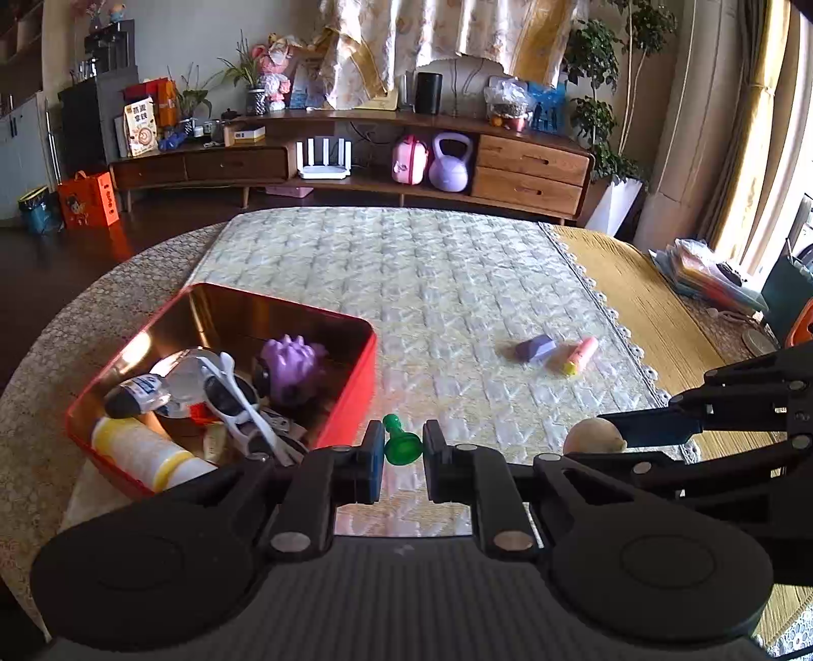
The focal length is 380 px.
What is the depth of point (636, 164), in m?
1.402
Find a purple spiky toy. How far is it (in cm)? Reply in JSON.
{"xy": [289, 375], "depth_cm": 25.5}
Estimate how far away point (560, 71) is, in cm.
128.8
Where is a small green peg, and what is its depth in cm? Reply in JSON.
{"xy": [405, 446], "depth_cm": 14.1}
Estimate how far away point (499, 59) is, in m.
1.273
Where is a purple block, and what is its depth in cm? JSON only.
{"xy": [534, 350], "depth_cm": 34.4}
